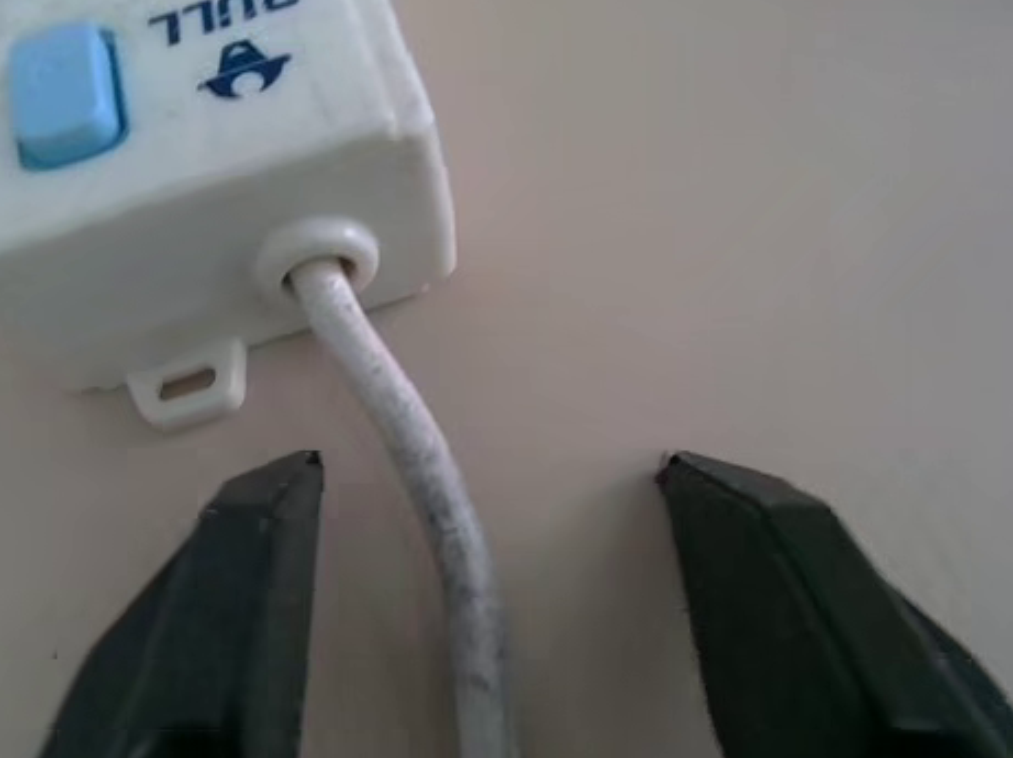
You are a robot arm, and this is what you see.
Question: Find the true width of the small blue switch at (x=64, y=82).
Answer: 12 mm

